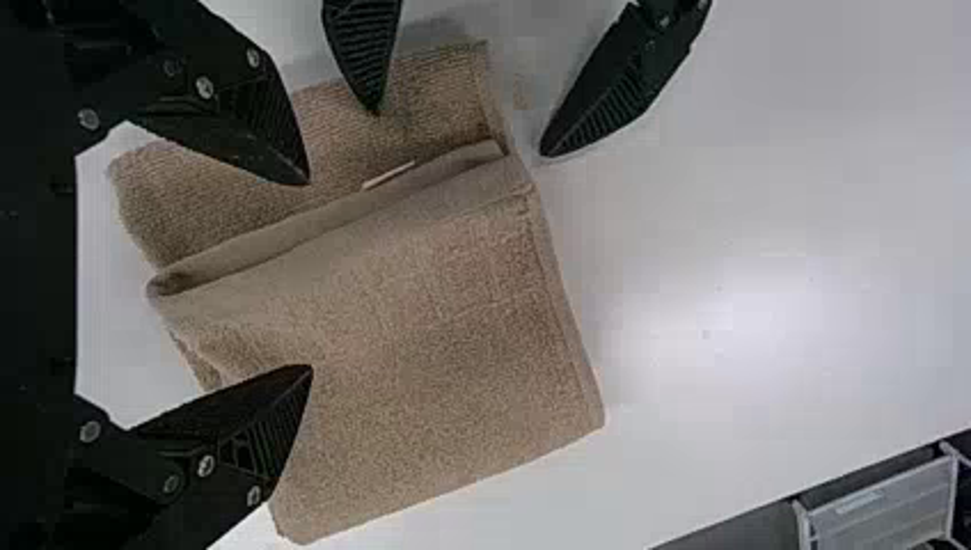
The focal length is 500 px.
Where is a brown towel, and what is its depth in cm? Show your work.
Pixel: (395, 289)
Endpoints: (187, 359), (549, 242)
Size in the image = sqrt((549 - 187)^2 + (359 - 242)^2) = 380 px
Real size ≈ 19.0 cm
Depth = focal length * real size / size in the image = 500 * 19.0 / 380 = 25.0 cm
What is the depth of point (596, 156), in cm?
27.7
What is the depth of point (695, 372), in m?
0.338
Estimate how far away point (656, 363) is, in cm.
33.0
